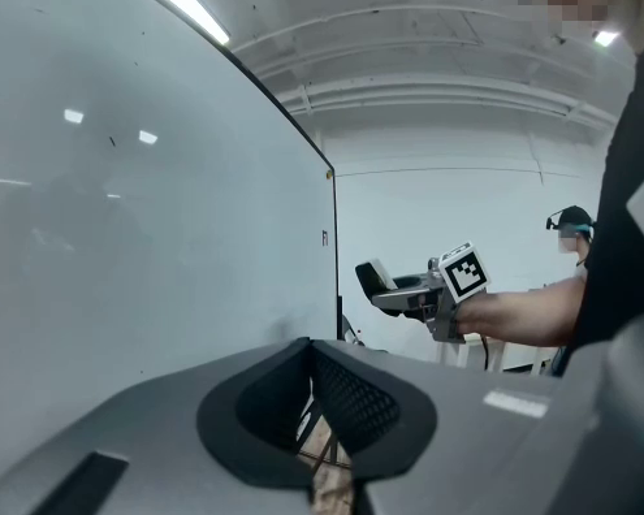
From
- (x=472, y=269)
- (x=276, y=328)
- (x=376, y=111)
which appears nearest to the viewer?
(x=472, y=269)

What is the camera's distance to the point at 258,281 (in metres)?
0.36

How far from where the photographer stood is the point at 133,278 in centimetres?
15.5

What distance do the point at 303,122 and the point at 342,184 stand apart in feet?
3.24

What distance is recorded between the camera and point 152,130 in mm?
156

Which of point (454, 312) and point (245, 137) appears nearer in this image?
point (454, 312)

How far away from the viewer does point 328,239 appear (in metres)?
0.76

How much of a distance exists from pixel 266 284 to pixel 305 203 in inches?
11.30

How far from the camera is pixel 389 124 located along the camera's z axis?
183.0 centimetres

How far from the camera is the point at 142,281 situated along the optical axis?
0.16 m

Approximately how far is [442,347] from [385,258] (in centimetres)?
97.2

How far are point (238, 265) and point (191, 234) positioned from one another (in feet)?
0.33

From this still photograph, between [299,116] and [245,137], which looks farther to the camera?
[299,116]

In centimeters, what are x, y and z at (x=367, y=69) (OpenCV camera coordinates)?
(58.5, -216.3, 170.1)

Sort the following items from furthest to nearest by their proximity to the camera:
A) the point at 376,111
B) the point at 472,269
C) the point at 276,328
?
1. the point at 376,111
2. the point at 276,328
3. the point at 472,269

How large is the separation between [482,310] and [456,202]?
6.028ft

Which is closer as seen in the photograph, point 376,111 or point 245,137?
point 245,137

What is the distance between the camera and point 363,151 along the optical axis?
1.91 meters

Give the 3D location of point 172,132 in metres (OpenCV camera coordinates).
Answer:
(-0.190, -0.160, 0.181)

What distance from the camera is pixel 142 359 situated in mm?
156

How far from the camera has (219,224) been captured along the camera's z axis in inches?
10.64

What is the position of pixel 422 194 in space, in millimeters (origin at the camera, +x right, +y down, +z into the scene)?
(977, -595, 1753)

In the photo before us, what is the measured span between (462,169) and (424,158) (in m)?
0.40
